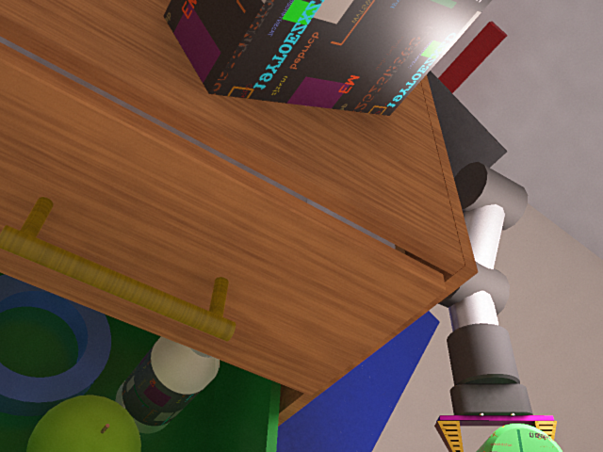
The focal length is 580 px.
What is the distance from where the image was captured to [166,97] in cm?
26.5

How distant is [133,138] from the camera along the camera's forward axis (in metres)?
0.261

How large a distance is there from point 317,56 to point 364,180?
7.1 cm

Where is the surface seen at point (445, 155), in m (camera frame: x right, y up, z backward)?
(0.100, 0.049, -0.407)

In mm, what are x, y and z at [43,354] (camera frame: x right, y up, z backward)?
(-207, -103, -462)

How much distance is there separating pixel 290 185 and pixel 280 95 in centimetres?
5.7

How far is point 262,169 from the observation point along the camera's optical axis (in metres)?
0.284

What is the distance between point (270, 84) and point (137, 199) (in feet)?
0.299

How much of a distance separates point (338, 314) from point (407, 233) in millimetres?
65

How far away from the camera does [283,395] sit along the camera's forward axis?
444 millimetres

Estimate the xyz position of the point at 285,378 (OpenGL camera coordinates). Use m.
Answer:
(-0.011, -0.101, -0.384)

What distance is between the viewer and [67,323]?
0.490m

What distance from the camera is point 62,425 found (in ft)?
1.228

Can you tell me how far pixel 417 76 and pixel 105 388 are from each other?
344mm

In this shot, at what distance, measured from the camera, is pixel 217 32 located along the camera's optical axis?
0.279m

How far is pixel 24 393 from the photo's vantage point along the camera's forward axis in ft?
1.349

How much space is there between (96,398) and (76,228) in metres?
0.159

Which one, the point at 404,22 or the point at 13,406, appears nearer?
the point at 404,22

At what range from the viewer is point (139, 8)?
11.87 inches
